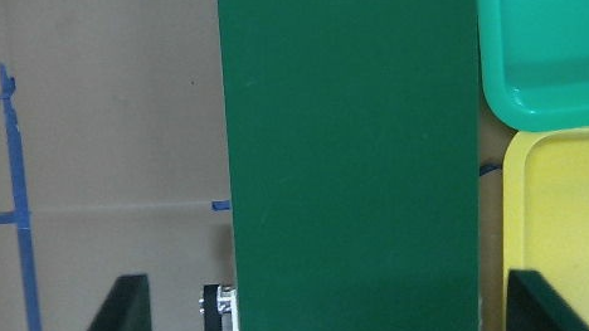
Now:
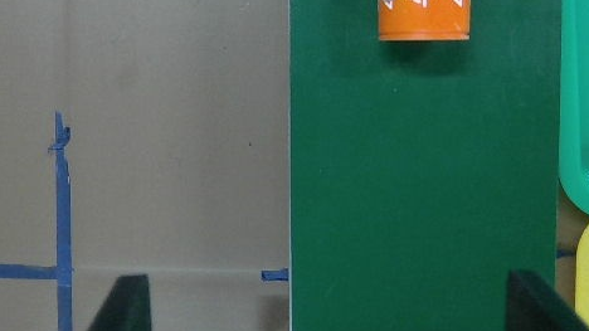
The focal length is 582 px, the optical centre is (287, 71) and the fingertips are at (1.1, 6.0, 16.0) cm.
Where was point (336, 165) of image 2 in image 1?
[268, 99]
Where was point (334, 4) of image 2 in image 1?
out of view
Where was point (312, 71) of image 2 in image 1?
[240, 9]
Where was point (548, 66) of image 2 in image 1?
out of view
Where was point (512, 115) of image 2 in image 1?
[432, 40]
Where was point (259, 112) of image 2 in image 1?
[199, 52]
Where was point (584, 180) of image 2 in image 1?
[508, 96]
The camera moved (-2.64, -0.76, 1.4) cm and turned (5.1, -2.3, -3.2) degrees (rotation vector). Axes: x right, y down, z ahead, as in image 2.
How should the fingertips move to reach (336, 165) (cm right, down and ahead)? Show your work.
In image 1: (268, 99)
Lens distortion: small
Corrected for the turn = (268, 99) rotated by (-5.1, 2.3, 3.2) degrees = (288, 151)
Disparity in x = 288 - 336 = -48 px
Pixels from centre = 288 - 287 = 1 px
Depth = (focal length * move right - pixels from centre * move ahead) / disparity = (582 * (-2.64) - 1 * 1.4) / (-48) = (-1536.48 - 1.4) / (-48) = -1537.88 / (-48) = 32.0 cm
Right of the camera = (x - centre x) * depth / focal length = (336 - 287) * 32.0 / 582 = 2.7 cm
Down from the camera = (y - centre y) * depth / focal length = (165 - 71) * 32.0 / 582 = 5.2 cm
Offset = (right, down, depth) - fingertips = (2.7, 5.2, 32.0) - (1.1, 6.0, 16.0) = (1.6, -0.8, 16.0) cm
Between the fingers? no
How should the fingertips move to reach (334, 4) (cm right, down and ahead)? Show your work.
In image 1: out of view, so can't triangulate
Depth ≈ 31.6 cm
Right of the camera = (x - centre x) * depth / focal length = (334 - 287) * 31.6 / 582 = 2.6 cm
Down from the camera = (y - centre y) * depth / focal length = (4 - 71) * 31.6 / 582 = -3.6 cm
Offset = (right, down, depth) - fingertips = (2.6, -3.6, 31.6) - (1.1, 6.0, 16.0) = (1.5, -9.6, 15.6) cm
Between the fingers? no
